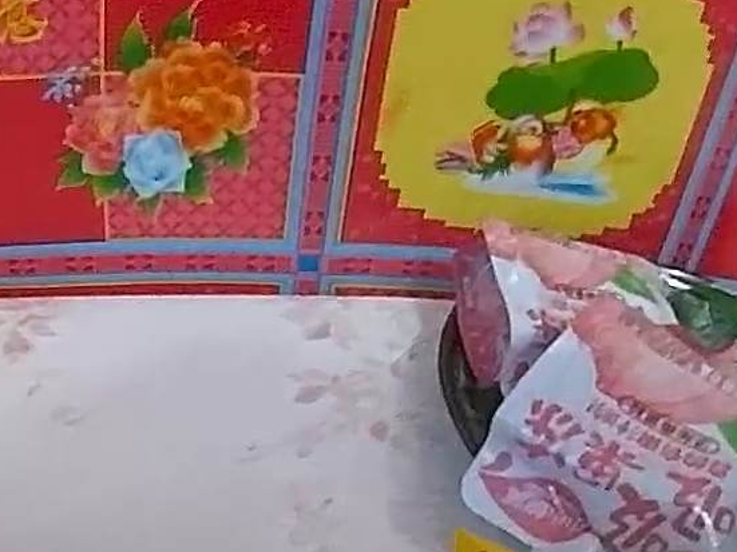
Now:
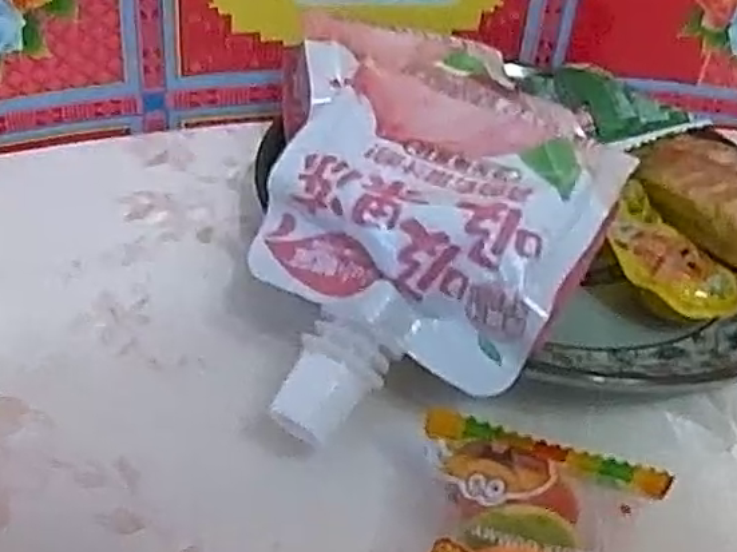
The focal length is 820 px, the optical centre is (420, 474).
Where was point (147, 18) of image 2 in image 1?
[317, 180]
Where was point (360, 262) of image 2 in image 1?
[571, 512]
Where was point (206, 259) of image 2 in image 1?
[385, 460]
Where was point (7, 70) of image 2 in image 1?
[164, 209]
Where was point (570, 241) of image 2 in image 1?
out of view
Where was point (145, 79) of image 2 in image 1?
[303, 240]
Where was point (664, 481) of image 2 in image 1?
out of view
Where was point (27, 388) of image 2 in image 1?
out of view
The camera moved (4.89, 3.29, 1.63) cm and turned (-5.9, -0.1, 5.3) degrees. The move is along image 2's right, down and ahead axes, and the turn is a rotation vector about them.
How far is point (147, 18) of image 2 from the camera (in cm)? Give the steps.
Match in image 1: (317, 180)
Lens distortion: too large to triangulate
Depth ≈ 23.8 cm
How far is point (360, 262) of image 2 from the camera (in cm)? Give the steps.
Match in image 1: (571, 512)
Lens distortion: small
With the camera's turn undone = (571, 512) rotated by (5.9, 0.1, -5.3) degrees = (572, 413)
Parallax in x = 572 - 360 = 212 px
Pixels from centre = 572 - 420 = 152 px
Depth = (focal length · move right - pixels from centre · move ahead) / parallax = (820 · 4.89 - 152 · 1.63) / 212 = (4009.8 - 247.76) / 212 = 3762.04 / 212 = 17.7 cm
